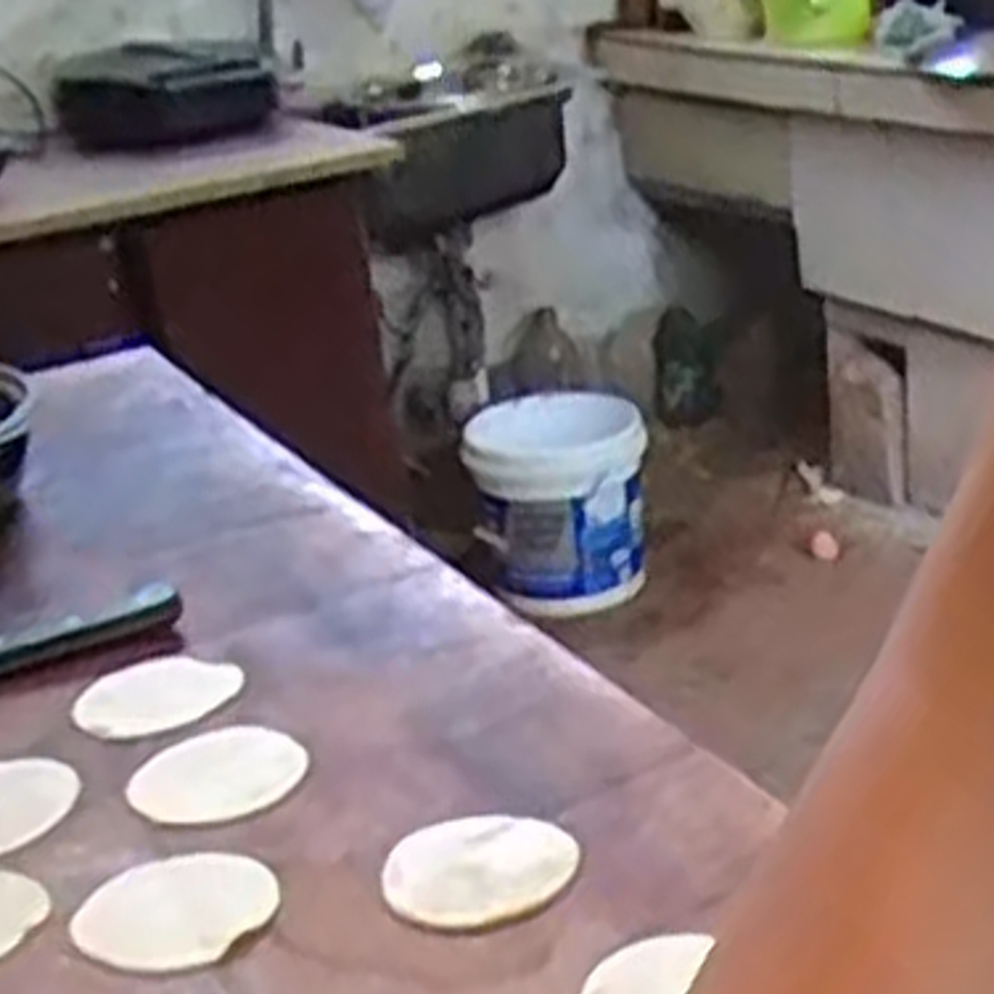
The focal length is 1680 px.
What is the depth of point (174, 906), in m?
0.713
